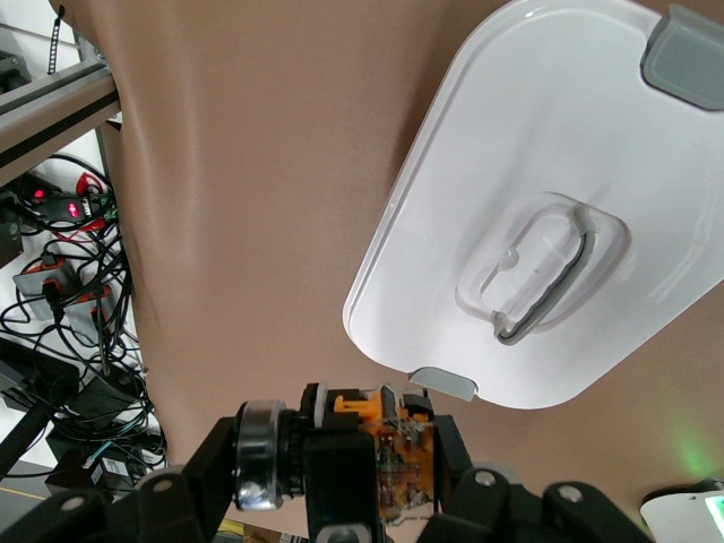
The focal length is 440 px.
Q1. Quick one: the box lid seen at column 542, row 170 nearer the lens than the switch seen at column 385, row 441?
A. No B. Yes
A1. A

